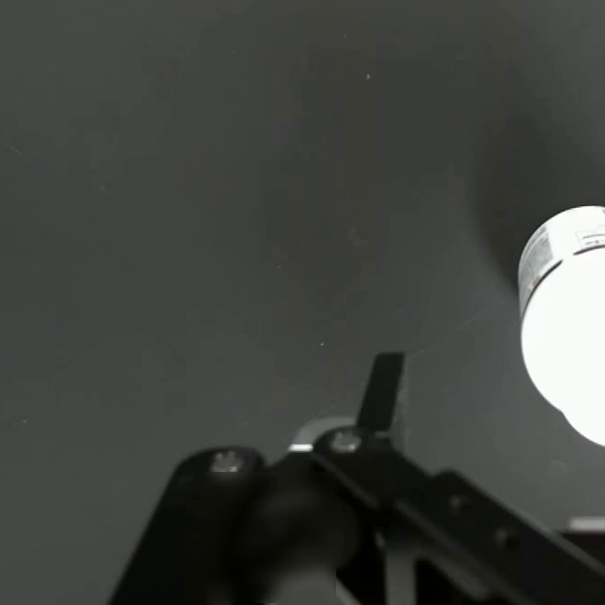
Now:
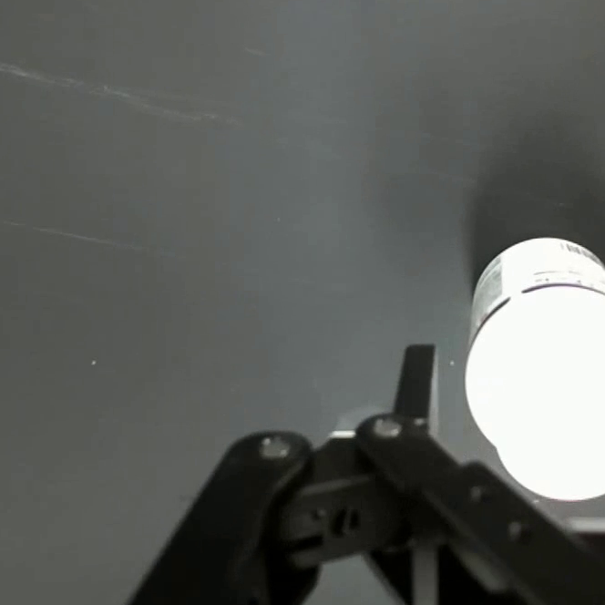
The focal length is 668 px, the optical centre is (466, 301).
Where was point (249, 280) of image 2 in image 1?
out of view
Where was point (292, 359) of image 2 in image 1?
out of view
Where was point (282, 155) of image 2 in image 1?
out of view
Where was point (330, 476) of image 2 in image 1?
on the gripper
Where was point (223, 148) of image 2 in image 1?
out of view
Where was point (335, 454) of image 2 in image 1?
on the gripper
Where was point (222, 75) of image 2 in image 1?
out of view
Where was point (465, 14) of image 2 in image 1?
out of view
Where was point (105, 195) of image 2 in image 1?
out of view
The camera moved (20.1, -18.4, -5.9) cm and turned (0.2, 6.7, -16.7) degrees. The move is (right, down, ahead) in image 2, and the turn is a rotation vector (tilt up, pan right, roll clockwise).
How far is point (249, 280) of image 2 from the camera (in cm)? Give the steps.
Match in image 1: out of view, so can't triangulate
Depth ≈ 26.5 cm
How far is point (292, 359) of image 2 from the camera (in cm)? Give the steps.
Match in image 1: out of view, so can't triangulate
Depth ≈ 27.6 cm
